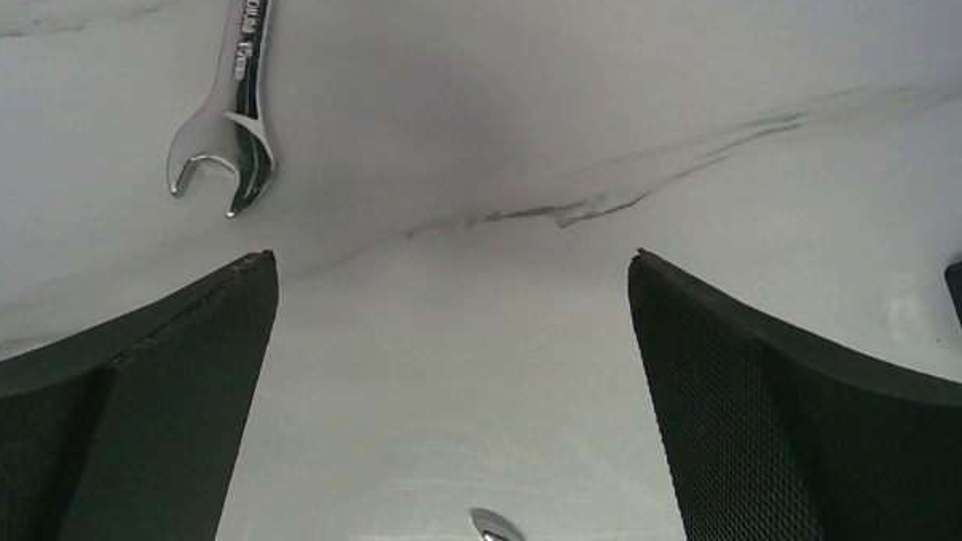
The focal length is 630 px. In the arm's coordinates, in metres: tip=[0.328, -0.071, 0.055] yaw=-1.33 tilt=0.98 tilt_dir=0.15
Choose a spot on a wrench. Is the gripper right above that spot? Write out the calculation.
Wrench: at (225, 134)
Going straight down, the gripper lands at: (412, 258)
Gap right in the image ≈ -0.059 m
Gap up in the image ≈ 0.038 m
Image right, in the arm's axes = (cos(yaw), sin(yaw)) = (cos(-1.33), sin(-1.33)) = (0.238, -0.971)
Image up, in the arm's axes = (-sin(yaw), cos(yaw)) = (0.971, 0.238)
Move = gap right × image right + gap up × image up = -0.059 × (0.238, -0.971) + 0.038 × (0.971, 0.238) = (0.023, 0.066) m
Goal = tip + move = (0.328, -0.071) + (0.023, 0.066) = (0.351, -0.005) m
Length of the move = √(0.023² + 0.066²) = 0.070 m
Lined up (within 0.02 m)? 0.070 ≥ 0.02, so no
